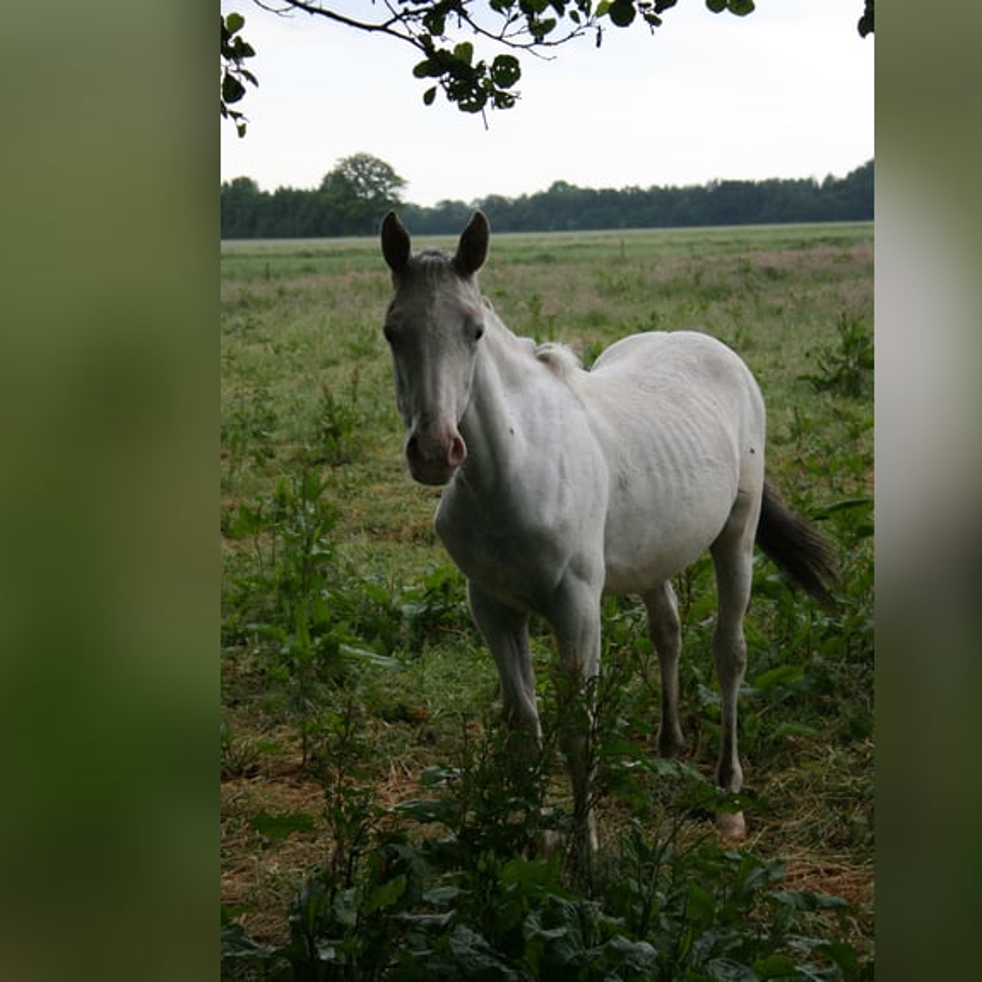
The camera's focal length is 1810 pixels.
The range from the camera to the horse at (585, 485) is 4.2 metres.
